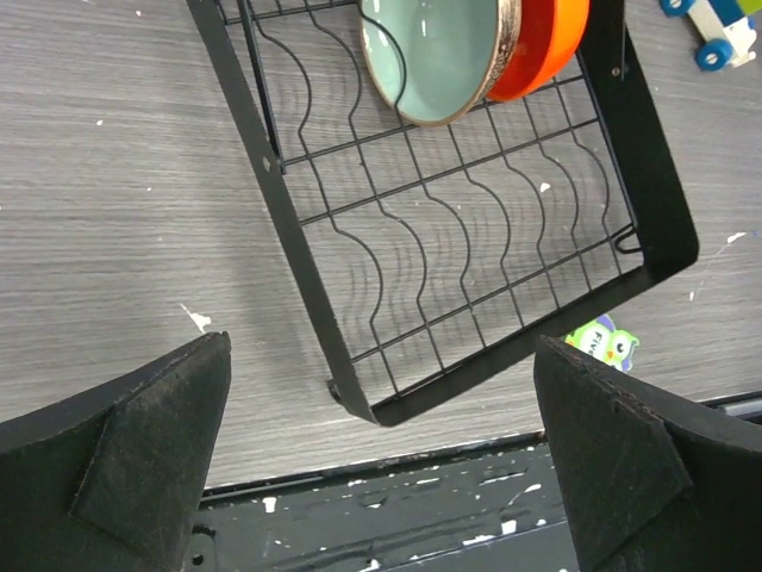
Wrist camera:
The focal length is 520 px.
The horizontal offset in the image from the tool tip to the teal bowl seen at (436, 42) is 33mm right.
The fingertips would draw level with the dish rack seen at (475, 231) after a forward move of 196mm.
The left/right gap between the gripper fingers and the dish rack measures 67mm right.
